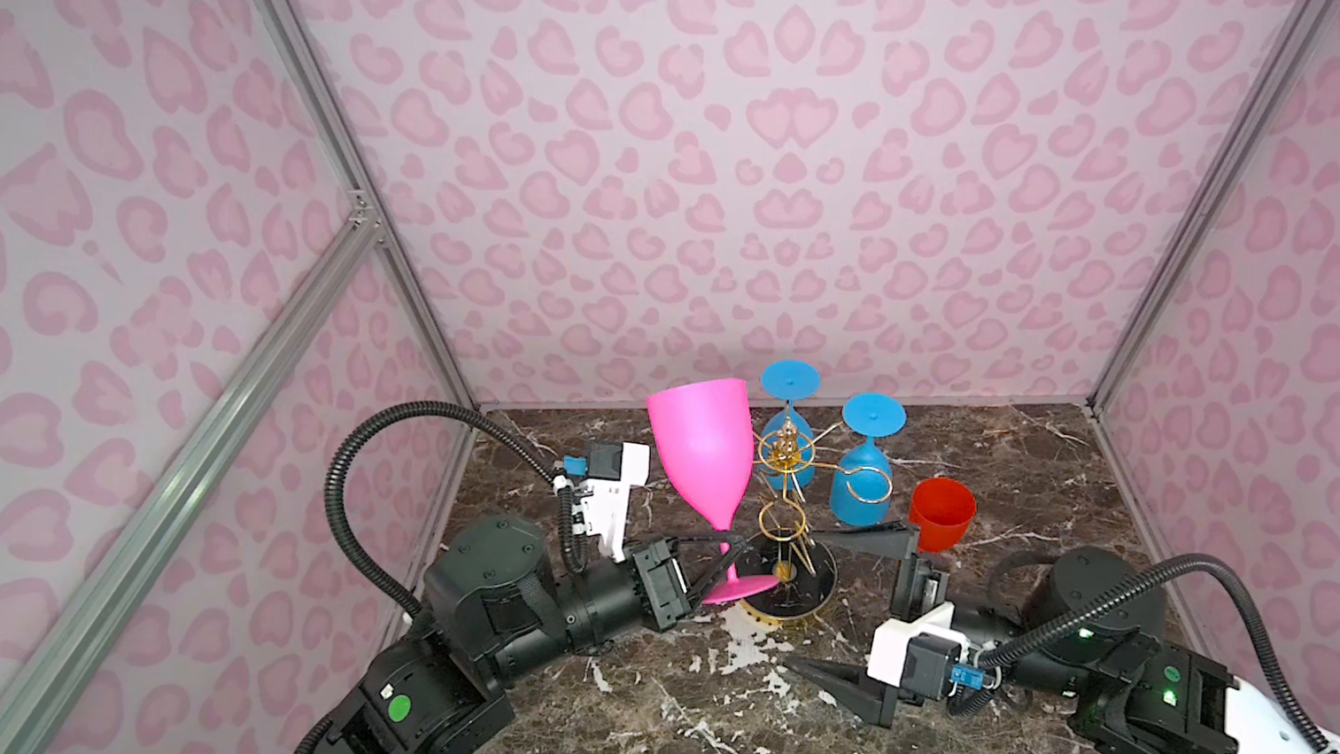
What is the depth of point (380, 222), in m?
0.946
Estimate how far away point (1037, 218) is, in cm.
99.3
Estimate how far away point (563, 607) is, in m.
0.462
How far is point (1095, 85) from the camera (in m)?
0.858
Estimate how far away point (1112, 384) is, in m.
1.207
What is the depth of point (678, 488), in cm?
53.5
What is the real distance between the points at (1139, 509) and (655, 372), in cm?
87.5
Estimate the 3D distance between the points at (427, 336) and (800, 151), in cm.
67.1
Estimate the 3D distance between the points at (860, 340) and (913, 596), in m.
0.740
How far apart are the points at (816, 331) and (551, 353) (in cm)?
47.0
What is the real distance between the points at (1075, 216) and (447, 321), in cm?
101.5
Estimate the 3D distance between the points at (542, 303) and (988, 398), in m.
0.829
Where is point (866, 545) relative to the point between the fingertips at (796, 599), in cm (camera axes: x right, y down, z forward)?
4.7, -4.4, -3.0
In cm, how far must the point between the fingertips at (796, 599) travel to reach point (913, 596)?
8.8
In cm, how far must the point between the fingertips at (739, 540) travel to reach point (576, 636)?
15.2
